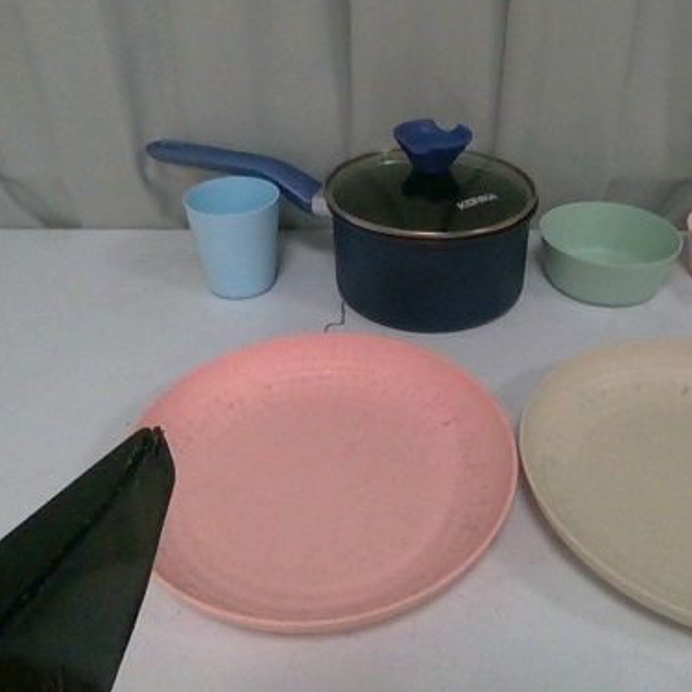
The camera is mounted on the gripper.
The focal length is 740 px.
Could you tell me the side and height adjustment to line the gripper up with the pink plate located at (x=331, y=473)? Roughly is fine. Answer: Move the gripper 44 millimetres left and 253 millimetres down.
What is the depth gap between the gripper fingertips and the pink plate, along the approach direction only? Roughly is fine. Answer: Roughly 249 millimetres ahead of the tips.
